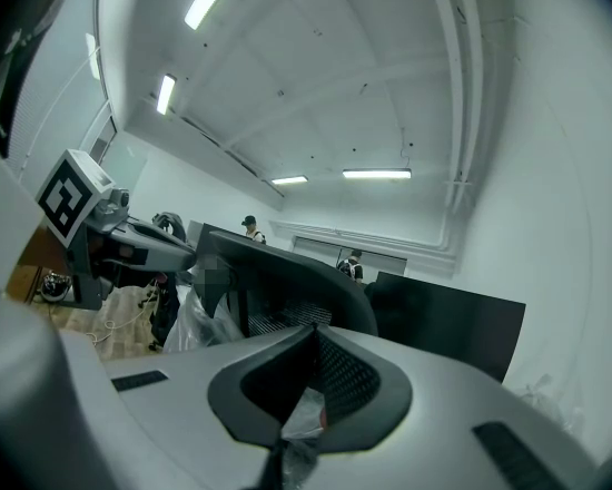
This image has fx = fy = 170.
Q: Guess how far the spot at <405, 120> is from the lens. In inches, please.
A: 74.3 in
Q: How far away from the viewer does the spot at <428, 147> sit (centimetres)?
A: 211.0 cm
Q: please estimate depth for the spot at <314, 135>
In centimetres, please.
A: 297.2 cm
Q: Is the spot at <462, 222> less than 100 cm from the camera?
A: no
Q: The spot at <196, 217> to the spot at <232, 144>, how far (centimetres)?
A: 214.7 cm
